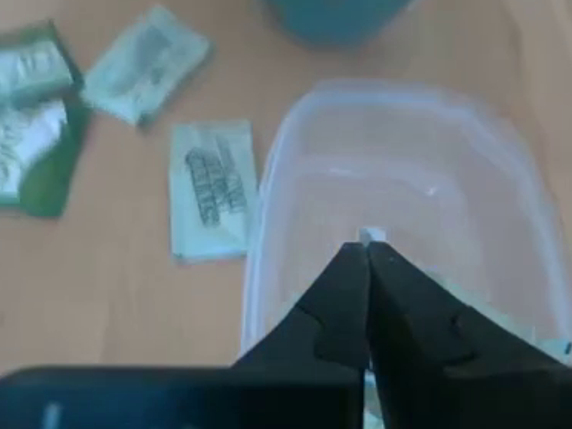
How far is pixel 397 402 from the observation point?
7.9 cm

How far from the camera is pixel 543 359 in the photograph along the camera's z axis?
0.060 metres

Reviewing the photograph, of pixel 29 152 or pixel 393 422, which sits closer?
pixel 393 422

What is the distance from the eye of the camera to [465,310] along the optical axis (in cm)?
7.5

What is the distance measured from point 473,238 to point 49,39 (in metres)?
0.203

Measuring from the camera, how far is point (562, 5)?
298 mm

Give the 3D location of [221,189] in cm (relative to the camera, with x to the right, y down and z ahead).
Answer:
(-2.6, -1.0, 20.1)

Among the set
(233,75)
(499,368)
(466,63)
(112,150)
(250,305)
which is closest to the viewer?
(499,368)

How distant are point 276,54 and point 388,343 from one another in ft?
0.613

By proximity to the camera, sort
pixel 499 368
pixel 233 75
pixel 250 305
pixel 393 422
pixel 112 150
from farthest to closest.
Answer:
pixel 233 75
pixel 112 150
pixel 250 305
pixel 393 422
pixel 499 368

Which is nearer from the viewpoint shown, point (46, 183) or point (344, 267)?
point (344, 267)

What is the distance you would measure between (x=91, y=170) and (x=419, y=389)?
165 millimetres

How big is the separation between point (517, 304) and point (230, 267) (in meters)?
0.116

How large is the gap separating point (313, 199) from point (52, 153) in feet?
0.340

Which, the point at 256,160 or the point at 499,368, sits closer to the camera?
the point at 499,368

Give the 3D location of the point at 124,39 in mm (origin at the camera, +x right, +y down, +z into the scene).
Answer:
(-73, -80, 227)

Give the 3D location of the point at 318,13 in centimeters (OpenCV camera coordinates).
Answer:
(1.4, -8.8, 21.3)

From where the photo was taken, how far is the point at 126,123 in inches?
8.23

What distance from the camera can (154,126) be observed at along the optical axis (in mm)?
211

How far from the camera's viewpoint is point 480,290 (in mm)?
194

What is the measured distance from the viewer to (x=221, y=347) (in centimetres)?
17.5

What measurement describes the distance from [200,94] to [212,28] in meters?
0.042

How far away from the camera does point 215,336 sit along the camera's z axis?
6.93 inches
